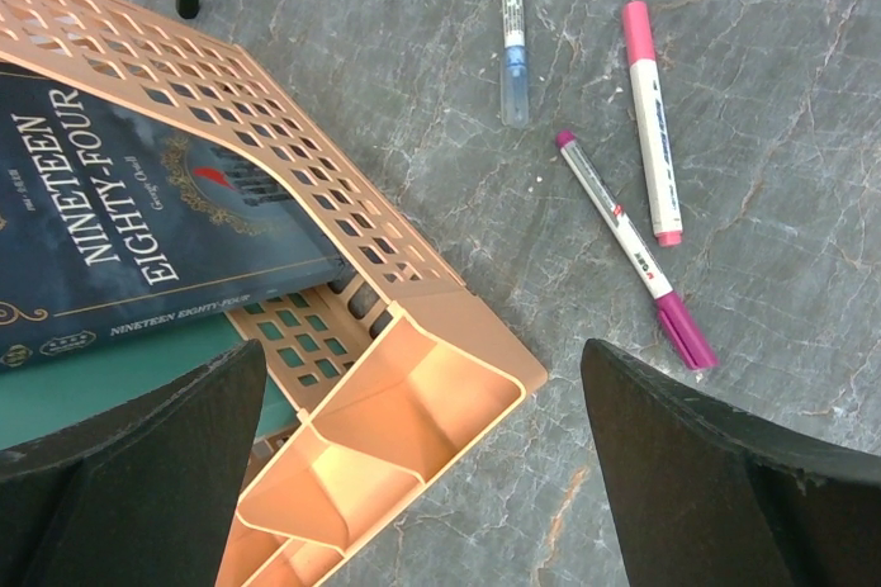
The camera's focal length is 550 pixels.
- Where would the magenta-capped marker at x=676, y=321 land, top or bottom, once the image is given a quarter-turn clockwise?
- bottom
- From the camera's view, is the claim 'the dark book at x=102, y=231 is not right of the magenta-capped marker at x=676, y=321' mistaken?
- no
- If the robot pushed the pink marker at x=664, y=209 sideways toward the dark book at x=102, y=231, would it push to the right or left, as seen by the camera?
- left
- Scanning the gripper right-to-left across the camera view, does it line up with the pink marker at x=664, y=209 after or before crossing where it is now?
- before
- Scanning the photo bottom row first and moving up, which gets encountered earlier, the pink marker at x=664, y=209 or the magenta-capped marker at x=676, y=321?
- the magenta-capped marker
